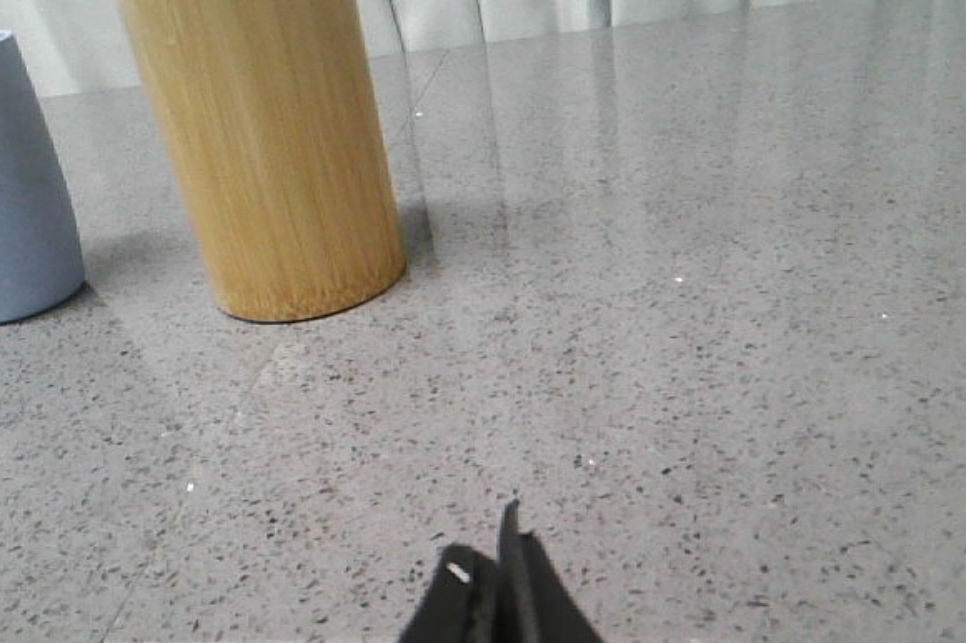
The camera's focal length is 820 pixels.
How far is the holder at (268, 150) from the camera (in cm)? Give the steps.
True span ≈ 7.7 cm
Edge pixels: (173, 168), (381, 127)
Span in pixels = √((381 − 173)² + (168 − 127)²) = 212 px
Depth = focal length × true span ÷ span in pixels = 820 × 7.7 ÷ 212 = 29.8 cm
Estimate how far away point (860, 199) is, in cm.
34.0
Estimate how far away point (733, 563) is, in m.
0.186
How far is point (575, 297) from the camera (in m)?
0.304
